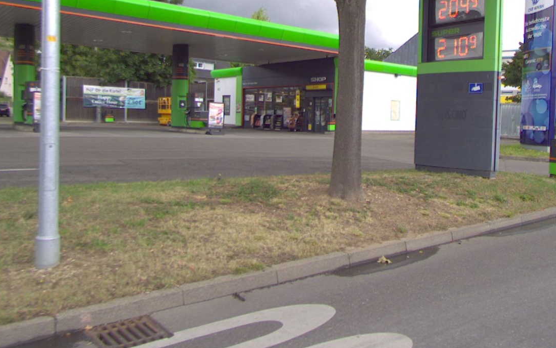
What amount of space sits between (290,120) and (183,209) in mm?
25071

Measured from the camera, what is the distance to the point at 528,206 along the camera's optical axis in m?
8.50

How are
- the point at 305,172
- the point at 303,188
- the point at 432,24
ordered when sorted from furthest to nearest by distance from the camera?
the point at 432,24 > the point at 305,172 > the point at 303,188

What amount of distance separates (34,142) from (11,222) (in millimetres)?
10217

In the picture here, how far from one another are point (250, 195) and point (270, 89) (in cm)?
2917

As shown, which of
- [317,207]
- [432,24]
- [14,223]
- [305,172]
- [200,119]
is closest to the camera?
[14,223]

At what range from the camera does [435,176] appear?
9795mm

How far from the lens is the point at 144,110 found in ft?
143

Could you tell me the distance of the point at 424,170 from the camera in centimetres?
1132

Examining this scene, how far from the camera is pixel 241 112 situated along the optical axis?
121 ft

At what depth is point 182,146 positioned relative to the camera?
15768 mm

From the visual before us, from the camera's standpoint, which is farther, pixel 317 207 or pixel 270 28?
pixel 270 28

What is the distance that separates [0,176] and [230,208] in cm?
443

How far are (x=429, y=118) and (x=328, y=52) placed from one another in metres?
18.3

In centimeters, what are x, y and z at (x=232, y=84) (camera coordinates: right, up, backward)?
(-341, 647, -3805)

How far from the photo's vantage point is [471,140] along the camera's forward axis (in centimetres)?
1095

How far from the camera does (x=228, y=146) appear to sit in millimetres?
16975

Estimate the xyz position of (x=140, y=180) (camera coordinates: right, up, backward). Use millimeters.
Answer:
(-2243, -90, -8554)

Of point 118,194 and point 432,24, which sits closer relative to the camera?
point 118,194

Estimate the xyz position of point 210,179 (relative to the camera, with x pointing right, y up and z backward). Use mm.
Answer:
(-1186, -83, -9095)

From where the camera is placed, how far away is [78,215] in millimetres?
6169

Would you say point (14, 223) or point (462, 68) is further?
point (462, 68)

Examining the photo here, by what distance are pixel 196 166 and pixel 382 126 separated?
21.0 metres
